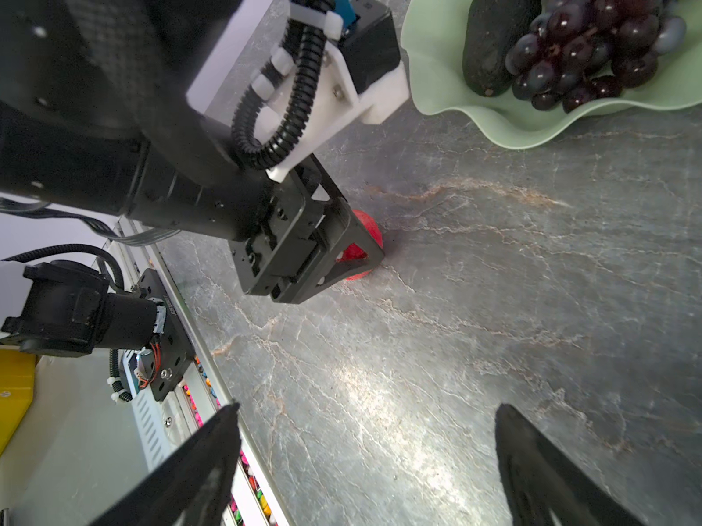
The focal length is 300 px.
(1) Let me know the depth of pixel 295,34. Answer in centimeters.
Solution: 12.2 cm from the camera.
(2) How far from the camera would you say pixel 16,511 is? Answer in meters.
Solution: Estimated at 0.494 m.
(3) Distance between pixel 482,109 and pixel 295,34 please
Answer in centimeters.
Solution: 12.5 cm or so.
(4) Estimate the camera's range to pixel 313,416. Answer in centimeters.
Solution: That's 25.6 cm.
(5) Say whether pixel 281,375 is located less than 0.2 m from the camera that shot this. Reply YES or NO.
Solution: NO
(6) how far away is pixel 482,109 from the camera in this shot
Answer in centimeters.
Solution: That's 18.4 cm.
